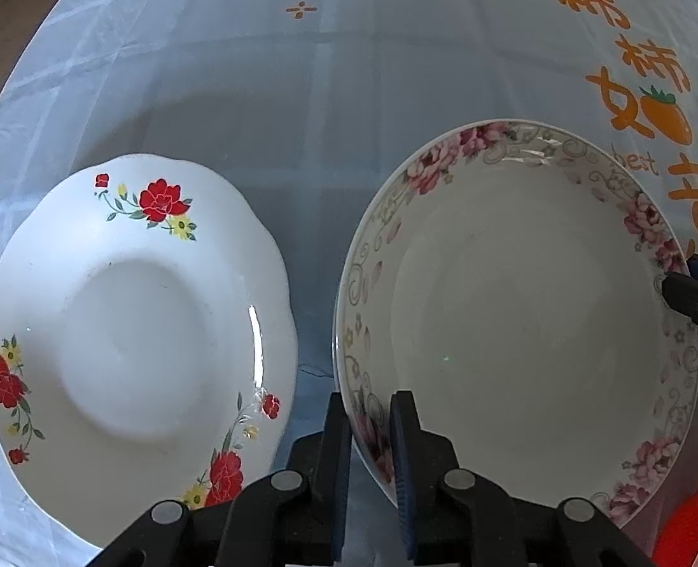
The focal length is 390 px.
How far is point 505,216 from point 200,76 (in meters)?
0.191

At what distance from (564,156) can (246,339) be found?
0.156 meters

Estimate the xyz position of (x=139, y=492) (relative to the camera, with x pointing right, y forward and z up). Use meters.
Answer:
(-0.097, 0.141, -0.093)

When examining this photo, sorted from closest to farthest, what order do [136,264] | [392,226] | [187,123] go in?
[392,226] < [136,264] < [187,123]

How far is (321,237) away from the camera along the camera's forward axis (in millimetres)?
178

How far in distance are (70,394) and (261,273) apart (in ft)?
0.412

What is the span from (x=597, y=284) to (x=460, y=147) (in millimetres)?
90

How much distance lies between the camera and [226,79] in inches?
7.93

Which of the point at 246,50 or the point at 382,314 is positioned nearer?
the point at 382,314

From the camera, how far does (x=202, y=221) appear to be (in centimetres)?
15.9

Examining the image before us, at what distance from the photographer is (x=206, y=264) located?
16.4 centimetres

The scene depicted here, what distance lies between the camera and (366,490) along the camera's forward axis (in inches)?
5.98

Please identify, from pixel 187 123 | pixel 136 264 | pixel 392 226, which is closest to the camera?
pixel 392 226

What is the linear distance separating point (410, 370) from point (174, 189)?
0.126 m

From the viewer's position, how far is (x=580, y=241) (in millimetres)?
157

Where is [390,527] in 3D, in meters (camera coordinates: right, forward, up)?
(0.017, 0.148, -0.107)

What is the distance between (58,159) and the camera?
0.193m

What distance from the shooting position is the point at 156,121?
0.196 meters

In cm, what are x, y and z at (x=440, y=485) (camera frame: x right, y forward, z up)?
(1.9, 7.2, -4.2)

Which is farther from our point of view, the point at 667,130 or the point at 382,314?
the point at 667,130

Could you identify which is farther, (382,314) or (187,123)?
(187,123)

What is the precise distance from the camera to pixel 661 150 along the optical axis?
194 millimetres

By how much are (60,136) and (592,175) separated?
1.029 ft
